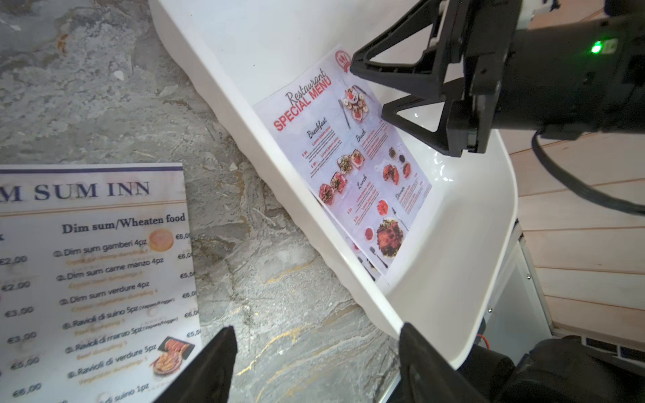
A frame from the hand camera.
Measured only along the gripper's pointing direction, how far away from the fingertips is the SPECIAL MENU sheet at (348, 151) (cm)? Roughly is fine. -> 17
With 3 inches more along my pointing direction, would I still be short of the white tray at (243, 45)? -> Yes.
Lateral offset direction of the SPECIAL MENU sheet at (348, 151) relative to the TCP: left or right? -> right
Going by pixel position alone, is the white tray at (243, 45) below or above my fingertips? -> Above.
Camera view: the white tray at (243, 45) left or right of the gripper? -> left
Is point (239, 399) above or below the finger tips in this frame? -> Below.
